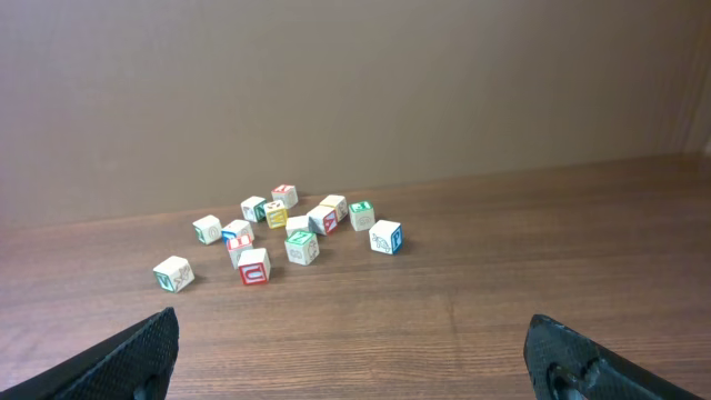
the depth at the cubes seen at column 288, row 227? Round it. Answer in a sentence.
From where the picture was taken, the cubes seen at column 288, row 227 are about 19 in away.

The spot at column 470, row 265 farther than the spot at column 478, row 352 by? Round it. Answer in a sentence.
The camera's distance to the spot at column 470, row 265 is greater than its distance to the spot at column 478, row 352 by 4 in.

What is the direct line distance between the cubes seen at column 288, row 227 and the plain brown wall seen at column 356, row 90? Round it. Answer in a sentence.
The direct distance between the cubes seen at column 288, row 227 and the plain brown wall seen at column 356, row 90 works out to 10 in.

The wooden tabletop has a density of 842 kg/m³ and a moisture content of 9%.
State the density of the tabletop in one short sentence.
The tabletop's density is 842 kg/m³.

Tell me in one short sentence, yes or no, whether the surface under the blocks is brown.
Yes, the surface under the blocks is brown.

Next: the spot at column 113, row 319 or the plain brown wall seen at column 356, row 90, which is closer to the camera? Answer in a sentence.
Of the plain brown wall seen at column 356, row 90 and the spot at column 113, row 319, the one nearer the lens is the spot at column 113, row 319.

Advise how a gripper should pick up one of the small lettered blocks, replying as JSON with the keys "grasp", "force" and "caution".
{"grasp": "close the two fingers on opposite flat sides of the block", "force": "gentle but firm", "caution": "avoid knocking the neighbouring blocks"}

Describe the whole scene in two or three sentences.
A group of small white blocks with coloured markings is scattered on a brown wood-look surface, mostly left of centre. A plain wall stands behind them. Two dark gripper fingers reach in from the bottom corners.

